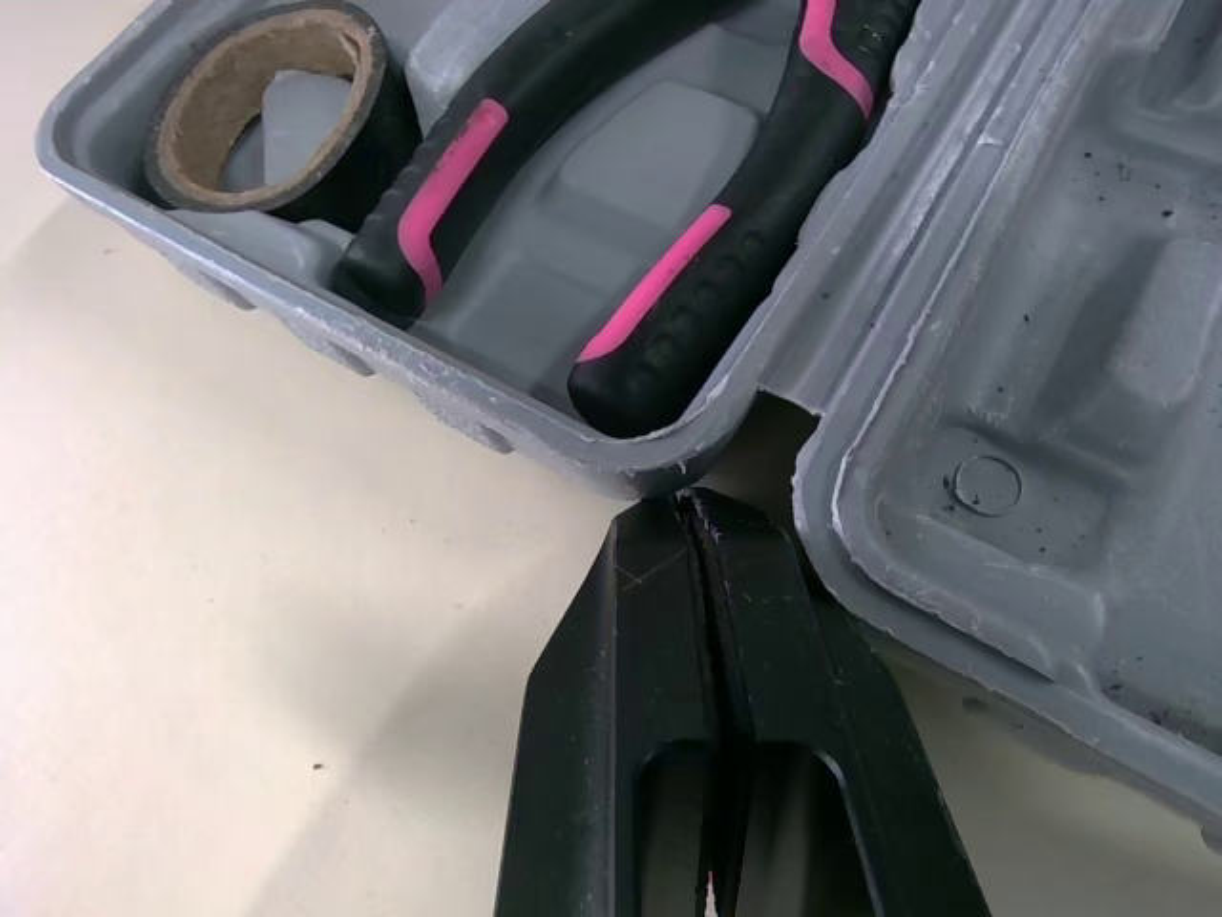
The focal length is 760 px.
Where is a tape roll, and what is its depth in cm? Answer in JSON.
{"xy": [333, 39], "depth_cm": 12.5}
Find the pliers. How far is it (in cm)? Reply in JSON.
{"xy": [646, 363], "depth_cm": 8.9}
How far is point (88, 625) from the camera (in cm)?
12.4
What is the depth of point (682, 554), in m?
0.074
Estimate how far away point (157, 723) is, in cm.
11.6
